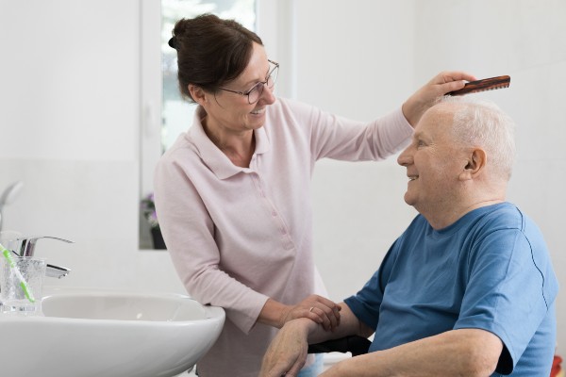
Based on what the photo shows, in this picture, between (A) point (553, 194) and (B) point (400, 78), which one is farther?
(B) point (400, 78)

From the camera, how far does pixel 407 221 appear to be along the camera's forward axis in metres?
3.51

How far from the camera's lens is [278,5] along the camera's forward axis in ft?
11.3

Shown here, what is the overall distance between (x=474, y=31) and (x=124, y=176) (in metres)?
1.56

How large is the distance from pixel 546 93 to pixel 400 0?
3.85ft

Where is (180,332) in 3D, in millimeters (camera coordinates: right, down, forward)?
(-209, 294, 1492)

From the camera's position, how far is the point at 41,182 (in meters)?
2.95

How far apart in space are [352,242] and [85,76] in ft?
4.62

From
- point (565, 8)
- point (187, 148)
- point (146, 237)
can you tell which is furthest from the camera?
point (146, 237)

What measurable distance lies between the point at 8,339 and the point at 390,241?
237 cm

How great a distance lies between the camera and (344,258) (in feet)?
11.2

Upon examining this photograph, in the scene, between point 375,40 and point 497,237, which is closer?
point 497,237

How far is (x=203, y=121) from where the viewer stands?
6.36 ft

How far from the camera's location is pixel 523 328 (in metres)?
1.27

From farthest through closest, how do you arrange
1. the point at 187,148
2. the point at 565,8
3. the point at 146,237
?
the point at 146,237 > the point at 565,8 > the point at 187,148

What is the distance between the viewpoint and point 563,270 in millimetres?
2457

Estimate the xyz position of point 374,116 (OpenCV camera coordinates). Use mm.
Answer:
(431, -341, 3453)

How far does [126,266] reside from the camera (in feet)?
10.0

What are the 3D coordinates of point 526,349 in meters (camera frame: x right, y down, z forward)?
(0.46, 0.30, 1.37)

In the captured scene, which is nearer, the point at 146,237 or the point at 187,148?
the point at 187,148

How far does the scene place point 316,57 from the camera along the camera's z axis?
132 inches

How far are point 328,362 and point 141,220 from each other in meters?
1.03

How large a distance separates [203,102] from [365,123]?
479 mm
